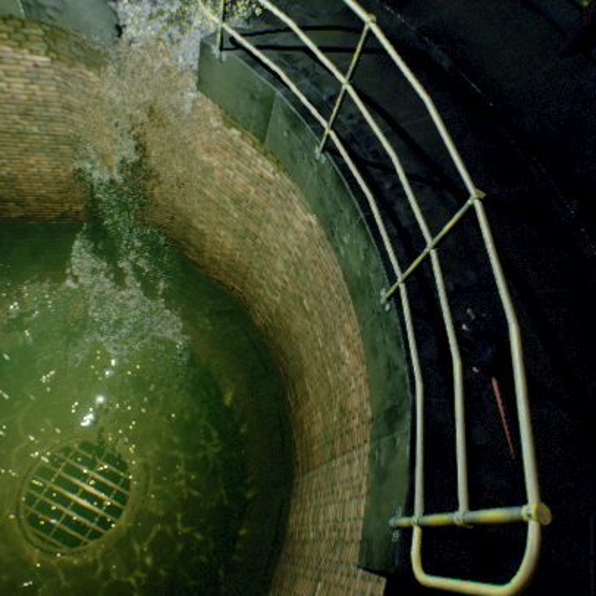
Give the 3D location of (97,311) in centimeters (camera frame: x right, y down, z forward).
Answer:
(-504, 28, 1219)

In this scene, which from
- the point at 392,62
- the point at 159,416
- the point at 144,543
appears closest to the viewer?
the point at 392,62

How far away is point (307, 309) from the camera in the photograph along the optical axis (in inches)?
246

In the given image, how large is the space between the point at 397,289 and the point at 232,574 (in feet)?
32.4

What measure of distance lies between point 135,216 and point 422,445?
22.4 feet

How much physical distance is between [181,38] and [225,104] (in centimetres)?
91

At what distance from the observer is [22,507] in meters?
11.9

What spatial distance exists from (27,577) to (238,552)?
484cm

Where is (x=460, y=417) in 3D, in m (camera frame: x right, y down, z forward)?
(0.81, 0.58, 2.37)

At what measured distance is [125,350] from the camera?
1348cm

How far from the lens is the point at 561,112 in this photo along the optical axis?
4634mm

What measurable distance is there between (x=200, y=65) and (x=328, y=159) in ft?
5.87

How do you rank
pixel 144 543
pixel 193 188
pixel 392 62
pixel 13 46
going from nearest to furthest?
pixel 392 62, pixel 13 46, pixel 193 188, pixel 144 543

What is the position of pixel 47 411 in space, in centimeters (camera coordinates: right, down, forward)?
(-648, 287, 1292)

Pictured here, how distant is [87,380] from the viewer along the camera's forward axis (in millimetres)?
13257

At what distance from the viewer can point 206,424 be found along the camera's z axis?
522 inches

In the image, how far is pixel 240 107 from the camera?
15.0ft

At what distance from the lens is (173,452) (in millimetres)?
13165

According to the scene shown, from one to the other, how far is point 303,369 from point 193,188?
310 centimetres

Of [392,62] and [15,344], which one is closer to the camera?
[392,62]

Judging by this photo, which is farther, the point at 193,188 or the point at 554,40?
the point at 193,188

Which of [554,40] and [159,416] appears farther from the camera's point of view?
[159,416]

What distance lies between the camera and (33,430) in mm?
12733
